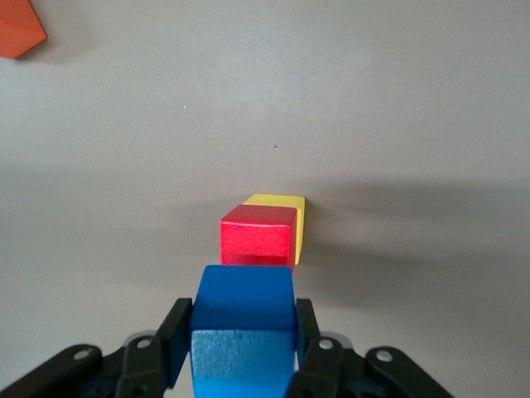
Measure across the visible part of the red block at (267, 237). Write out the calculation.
Real size ≈ 5.1 cm
Edge pixels: (220, 234), (294, 239)
Apparent size = sqrt((294 - 220)^2 + (239 - 234)^2) = 74 px
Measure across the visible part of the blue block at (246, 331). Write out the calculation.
Real size ≈ 4.3 cm
Edge pixels: (190, 331), (295, 331)
Apparent size = 295 - 190 = 105 px
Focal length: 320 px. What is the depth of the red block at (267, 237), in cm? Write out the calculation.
Depth = focal length * real size / apparent size = 320 * 5.1 / 74 = 22.1 cm
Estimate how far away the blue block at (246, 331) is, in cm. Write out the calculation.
Depth = focal length * real size / apparent size = 320 * 4.3 / 105 = 13.1 cm
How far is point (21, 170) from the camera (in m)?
0.356
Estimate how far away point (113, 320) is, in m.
0.378
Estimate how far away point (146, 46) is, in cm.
29.9
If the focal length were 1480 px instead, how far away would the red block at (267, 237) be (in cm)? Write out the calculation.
Depth = focal length * real size / apparent size = 1480 * 5.1 / 74 = 102.0 cm
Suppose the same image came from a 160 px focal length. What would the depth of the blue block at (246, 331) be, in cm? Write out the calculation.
Depth = focal length * real size / apparent size = 160 * 4.3 / 105 = 6.6 cm
